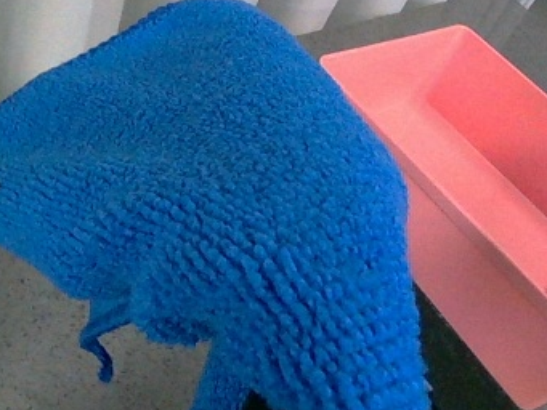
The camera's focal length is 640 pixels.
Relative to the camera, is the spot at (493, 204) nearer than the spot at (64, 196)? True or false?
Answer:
False.
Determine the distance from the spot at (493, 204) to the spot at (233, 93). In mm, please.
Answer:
Around 622 mm.
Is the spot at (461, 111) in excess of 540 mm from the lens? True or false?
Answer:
True.
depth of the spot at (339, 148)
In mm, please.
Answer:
Around 93 mm.
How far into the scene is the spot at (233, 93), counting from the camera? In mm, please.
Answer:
Around 112 mm.
